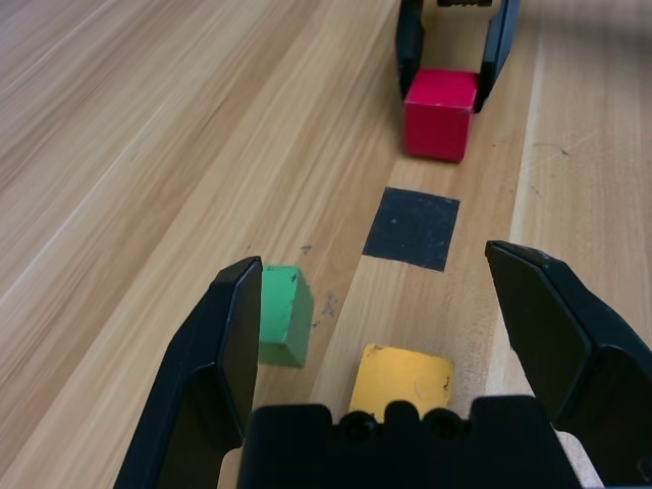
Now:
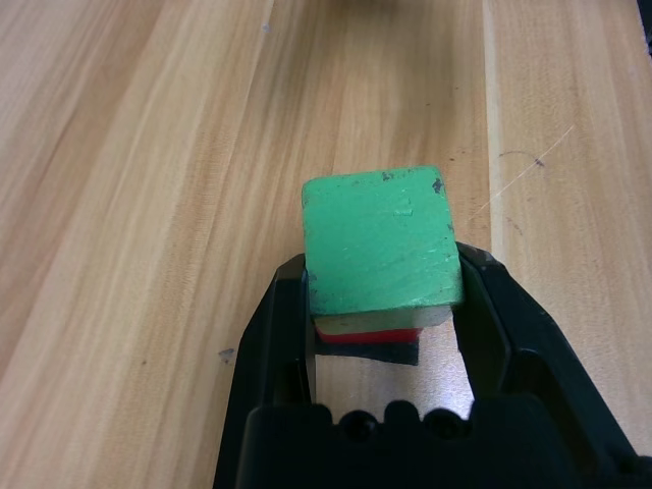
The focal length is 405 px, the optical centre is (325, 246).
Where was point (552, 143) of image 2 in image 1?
[578, 140]
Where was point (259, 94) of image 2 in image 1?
[355, 94]
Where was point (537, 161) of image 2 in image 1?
[563, 151]
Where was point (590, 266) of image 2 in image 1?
[594, 224]
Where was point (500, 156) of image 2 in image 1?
[533, 146]
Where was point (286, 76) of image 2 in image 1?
[377, 85]
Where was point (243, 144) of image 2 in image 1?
[339, 124]
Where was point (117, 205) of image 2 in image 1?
[246, 154]
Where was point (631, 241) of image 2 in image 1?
[632, 211]
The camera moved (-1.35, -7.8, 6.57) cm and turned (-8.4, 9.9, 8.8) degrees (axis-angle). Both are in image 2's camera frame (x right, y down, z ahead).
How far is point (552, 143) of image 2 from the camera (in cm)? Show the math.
Same point in image 1: (578, 140)
Lens distortion: small
With the camera's turn undone = (578, 140) rotated by (8.4, -9.9, -8.8) degrees = (478, 54)
Disparity in y = 54 - 143 = -89 px
Pixels from centre = 54 - 246 = -192 px
Depth = (focal length * move down - pixels from centre * move ahead) / disparity = (405 * (-7.8) - (-192) * 6.57) / (-89) = (-3159 - (-1261.44)) / (-89) = -1897.56 / (-89) = 21.3 cm
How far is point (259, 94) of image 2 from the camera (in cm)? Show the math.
Same point in image 1: (355, 94)
Lens distortion: small
With the camera's turn undone = (355, 94) rotated by (8.4, -9.9, -8.8) degrees = (254, 23)
Disparity in y = 23 - 94 = -71 px
Pixels from centre = 23 - 246 = -223 px
Depth = (focal length * move down - pixels from centre * move ahead) / disparity = (405 * (-7.8) - (-223) * 6.57) / (-71) = (-3159 - (-1465.11)) / (-71) = -1693.89 / (-71) = 23.9 cm
